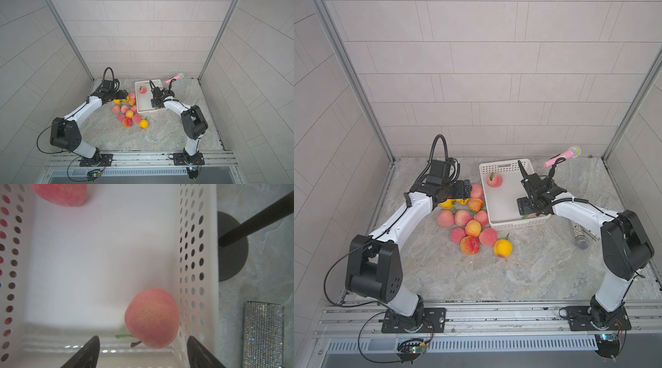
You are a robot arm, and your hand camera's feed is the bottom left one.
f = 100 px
How far is the silver microphone at pixel 263,335 displaced sideways from the gripper fingers, in millimetres?
right by 175 millimeters
In this picture, how far from the camera is the silver microphone at pixel 263,335, in millimetres?
150 millimeters
